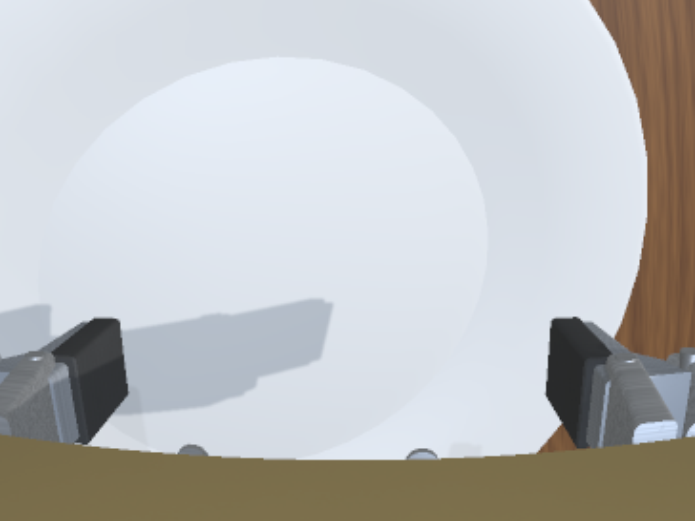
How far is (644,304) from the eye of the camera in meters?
0.271

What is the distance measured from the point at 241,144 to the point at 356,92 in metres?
0.035

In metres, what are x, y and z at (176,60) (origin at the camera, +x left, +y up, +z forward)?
(0.045, 0.051, 0.161)

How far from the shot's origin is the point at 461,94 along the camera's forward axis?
0.620ft

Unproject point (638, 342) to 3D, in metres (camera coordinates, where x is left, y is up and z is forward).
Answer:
(-0.133, -0.040, 0.282)

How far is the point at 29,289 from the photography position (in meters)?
0.177

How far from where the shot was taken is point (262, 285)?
0.201 meters

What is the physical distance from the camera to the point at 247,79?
0.559 ft

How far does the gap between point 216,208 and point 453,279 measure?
0.280 ft

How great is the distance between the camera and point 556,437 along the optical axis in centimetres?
29.3

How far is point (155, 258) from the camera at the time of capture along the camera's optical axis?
186 mm

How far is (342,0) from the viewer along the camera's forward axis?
163 millimetres

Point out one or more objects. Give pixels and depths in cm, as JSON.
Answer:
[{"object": "plate", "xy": [260, 161], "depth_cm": 18.3}]

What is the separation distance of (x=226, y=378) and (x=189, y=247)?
5.0 cm
